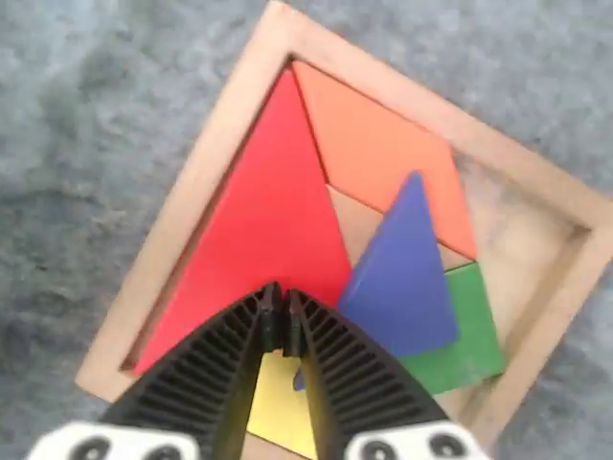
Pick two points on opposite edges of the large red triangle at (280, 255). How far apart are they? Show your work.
Physical size ≈ 4.3 cm
Opposite edges: (210, 220), (343, 286)
Size in the image = √((343 - 210)² + (286 - 220)²) = 148 px
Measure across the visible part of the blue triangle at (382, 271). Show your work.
Physical size ≈ 2.7 cm
Opposite edges: (349, 280), (440, 257)
Size in the image = √((440 - 349)² + (280 - 257)²) = 94 px
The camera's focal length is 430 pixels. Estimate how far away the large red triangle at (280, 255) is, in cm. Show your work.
Depth = focal length × physical size / size in the image = 430 × 4.3 / 148 = 12.5 cm
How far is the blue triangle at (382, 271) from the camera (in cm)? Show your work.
Depth = focal length × physical size / size in the image = 430 × 2.7 / 94 = 12.4 cm
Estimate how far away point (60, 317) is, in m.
0.134
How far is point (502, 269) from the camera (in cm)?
13.8
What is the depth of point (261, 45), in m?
0.119
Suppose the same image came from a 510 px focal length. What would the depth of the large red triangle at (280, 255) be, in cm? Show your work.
Depth = focal length × physical size / size in the image = 510 × 4.3 / 148 = 14.8 cm
